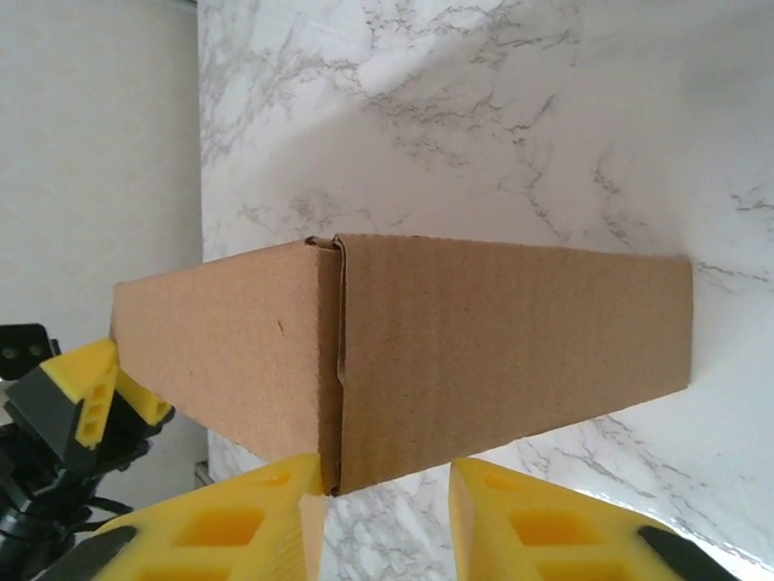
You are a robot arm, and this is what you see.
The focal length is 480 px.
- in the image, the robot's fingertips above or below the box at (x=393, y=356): below
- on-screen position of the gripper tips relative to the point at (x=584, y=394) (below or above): below
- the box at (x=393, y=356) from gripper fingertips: 1 inch
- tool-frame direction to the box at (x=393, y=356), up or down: up
